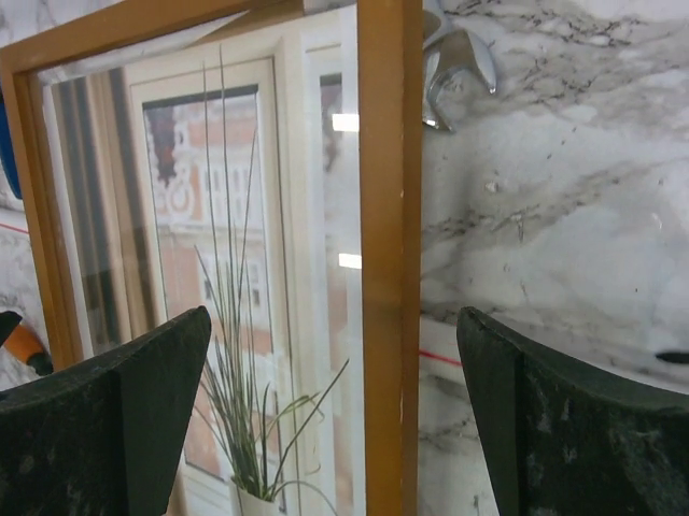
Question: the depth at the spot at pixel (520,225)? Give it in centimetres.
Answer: 19.5 cm

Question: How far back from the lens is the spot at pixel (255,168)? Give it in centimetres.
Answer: 22.7 cm

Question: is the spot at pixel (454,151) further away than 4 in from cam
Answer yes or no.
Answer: yes

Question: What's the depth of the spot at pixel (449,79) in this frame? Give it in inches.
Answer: 8.1 in

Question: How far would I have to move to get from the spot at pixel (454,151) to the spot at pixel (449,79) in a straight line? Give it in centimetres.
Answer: 3.5 cm

